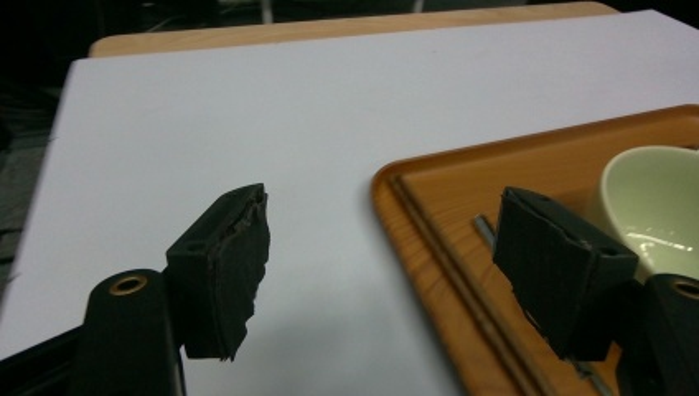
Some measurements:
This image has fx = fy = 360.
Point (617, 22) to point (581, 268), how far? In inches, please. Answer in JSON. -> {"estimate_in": 25.0}
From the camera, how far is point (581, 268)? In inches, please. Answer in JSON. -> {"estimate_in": 2.7}
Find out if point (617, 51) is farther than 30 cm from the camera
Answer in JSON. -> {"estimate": true}
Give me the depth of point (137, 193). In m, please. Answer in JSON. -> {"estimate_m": 0.244}
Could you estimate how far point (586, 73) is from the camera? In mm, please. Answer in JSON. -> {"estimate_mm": 409}
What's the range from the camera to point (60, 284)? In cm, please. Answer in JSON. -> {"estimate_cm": 19.7}
